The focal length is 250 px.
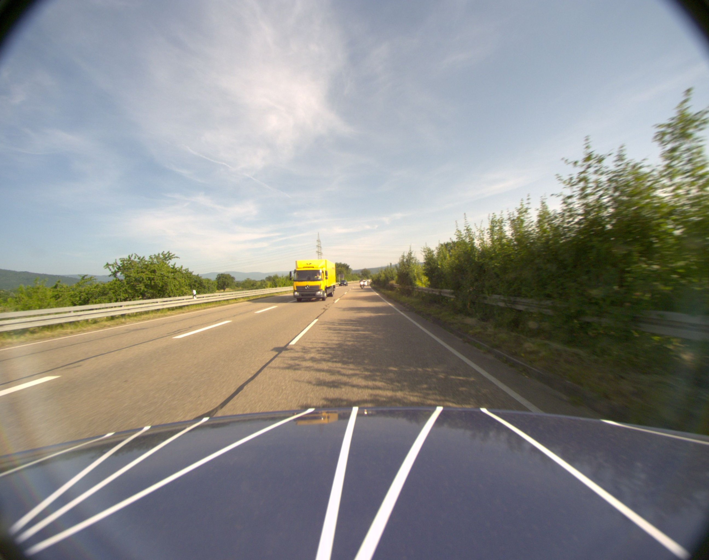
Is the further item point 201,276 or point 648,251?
point 201,276

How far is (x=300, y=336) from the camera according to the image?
25.3 ft

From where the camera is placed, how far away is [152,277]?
2611 cm

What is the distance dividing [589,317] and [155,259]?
37625mm

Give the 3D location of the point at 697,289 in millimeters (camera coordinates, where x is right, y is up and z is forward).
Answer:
(3674, -77, 2676)

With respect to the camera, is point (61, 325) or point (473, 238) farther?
point (61, 325)

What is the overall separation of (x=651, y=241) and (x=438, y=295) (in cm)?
807

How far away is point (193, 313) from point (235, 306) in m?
4.17

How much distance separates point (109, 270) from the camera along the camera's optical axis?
89.5 ft

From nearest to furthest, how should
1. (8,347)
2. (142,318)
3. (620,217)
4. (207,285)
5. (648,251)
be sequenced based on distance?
1. (648,251)
2. (620,217)
3. (8,347)
4. (142,318)
5. (207,285)

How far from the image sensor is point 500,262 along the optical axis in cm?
596

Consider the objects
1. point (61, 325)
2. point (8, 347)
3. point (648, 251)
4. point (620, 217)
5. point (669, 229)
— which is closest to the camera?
point (669, 229)

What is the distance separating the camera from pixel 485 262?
22.9ft

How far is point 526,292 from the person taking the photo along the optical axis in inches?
216

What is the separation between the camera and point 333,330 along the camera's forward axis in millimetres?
8485

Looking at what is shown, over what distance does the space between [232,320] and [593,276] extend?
12.4 m

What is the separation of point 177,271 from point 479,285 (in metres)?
32.6

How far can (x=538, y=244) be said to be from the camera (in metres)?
4.85

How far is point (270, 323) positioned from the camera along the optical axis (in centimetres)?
1047

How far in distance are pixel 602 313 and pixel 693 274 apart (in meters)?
1.05

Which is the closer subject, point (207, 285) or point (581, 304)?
point (581, 304)

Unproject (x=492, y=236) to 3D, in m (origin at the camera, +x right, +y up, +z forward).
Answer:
(3.67, 1.24, 6.70)

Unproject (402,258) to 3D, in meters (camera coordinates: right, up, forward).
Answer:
(3.49, 1.80, 18.78)
